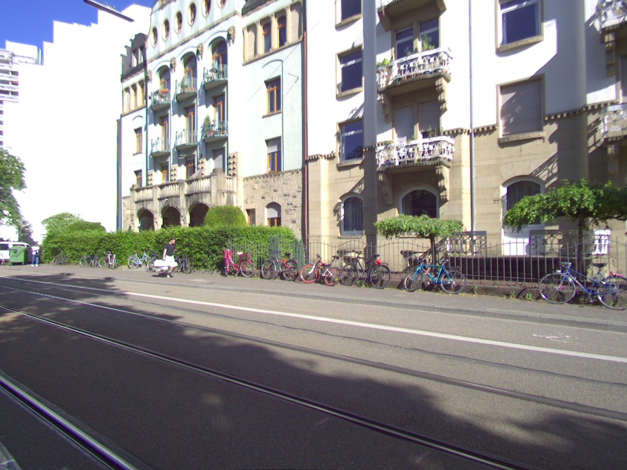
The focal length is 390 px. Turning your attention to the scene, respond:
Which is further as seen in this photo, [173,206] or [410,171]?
[173,206]

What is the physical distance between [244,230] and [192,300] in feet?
22.8

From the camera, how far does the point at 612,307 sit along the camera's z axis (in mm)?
8619

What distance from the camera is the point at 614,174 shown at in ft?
43.5

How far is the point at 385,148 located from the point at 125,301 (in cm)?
1189

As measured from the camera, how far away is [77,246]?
949 inches

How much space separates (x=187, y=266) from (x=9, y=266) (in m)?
19.3

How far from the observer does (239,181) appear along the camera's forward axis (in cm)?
2359

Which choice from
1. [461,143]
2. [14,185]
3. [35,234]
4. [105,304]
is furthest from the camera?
[35,234]

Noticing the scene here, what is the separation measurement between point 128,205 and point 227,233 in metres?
20.0

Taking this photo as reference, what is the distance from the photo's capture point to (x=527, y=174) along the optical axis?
15225mm

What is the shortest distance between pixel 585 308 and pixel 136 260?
2033cm

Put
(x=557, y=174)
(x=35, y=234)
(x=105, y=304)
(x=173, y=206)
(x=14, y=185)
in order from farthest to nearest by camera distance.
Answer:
(x=35, y=234) > (x=14, y=185) > (x=173, y=206) > (x=557, y=174) > (x=105, y=304)

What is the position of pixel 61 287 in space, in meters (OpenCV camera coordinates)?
(-9.11, 1.85, 13.51)

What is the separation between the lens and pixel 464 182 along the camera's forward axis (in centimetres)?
1617

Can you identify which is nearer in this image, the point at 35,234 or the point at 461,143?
the point at 461,143

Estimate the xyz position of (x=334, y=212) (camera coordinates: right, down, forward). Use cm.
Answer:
(106, -111, 2015)

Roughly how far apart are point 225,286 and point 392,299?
5547mm

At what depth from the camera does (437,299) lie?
9.84 meters

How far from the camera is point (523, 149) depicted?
15.3m

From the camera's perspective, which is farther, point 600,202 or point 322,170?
point 322,170

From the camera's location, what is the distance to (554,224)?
14733 millimetres

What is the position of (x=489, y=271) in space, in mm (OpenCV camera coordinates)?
(5404, 1100, 12512)
